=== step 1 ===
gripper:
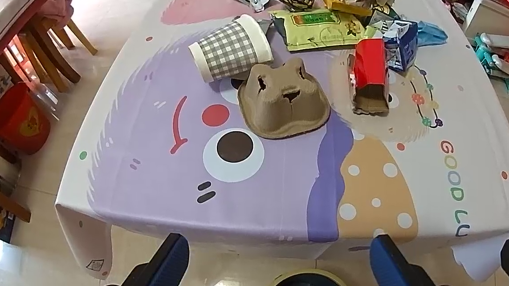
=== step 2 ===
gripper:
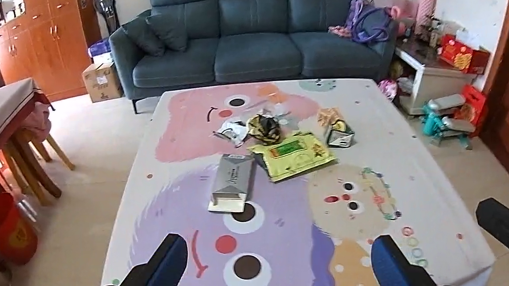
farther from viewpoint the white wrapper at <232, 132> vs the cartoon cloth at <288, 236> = The white wrapper.
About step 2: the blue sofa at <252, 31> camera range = 229.5 cm.
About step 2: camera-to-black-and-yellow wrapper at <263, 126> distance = 58.4 cm.
